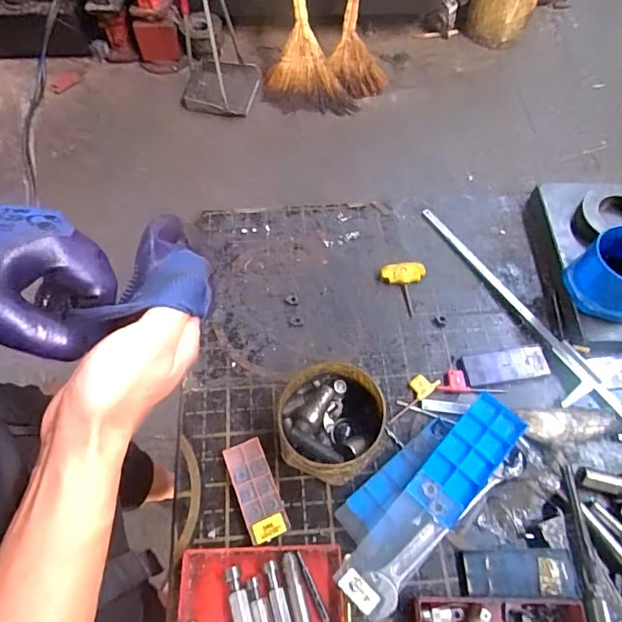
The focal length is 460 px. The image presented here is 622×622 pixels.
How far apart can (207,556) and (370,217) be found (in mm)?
462

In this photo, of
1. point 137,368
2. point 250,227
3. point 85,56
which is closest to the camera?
point 137,368

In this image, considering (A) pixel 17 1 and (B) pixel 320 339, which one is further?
(A) pixel 17 1

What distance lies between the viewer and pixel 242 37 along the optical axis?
6.552 feet

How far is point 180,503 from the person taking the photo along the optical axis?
0.48 meters

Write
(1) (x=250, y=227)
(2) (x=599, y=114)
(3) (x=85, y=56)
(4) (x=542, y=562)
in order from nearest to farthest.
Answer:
(4) (x=542, y=562) → (1) (x=250, y=227) → (2) (x=599, y=114) → (3) (x=85, y=56)

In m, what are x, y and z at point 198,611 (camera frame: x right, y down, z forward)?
(-0.105, 0.282, 0.431)

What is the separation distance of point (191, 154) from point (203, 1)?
1.773 ft

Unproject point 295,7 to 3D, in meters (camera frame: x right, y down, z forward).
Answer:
(-0.056, -1.130, 1.708)

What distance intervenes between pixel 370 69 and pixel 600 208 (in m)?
1.45

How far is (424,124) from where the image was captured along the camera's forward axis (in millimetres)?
1775

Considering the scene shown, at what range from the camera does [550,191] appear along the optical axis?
62.6cm

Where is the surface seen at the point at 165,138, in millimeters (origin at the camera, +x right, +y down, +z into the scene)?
(-582, -691, 1838)

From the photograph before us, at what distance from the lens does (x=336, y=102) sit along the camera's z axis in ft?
5.69

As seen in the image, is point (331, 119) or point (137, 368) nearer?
point (137, 368)

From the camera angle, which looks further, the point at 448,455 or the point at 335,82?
the point at 335,82

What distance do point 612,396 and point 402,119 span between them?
4.893 ft

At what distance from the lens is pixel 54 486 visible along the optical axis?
0.25m

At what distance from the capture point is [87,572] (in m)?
0.25

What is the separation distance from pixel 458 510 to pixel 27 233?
1.435 ft

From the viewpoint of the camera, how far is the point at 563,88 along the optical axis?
1771 mm

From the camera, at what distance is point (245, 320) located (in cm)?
57.7

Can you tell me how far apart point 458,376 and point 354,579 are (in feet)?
0.80
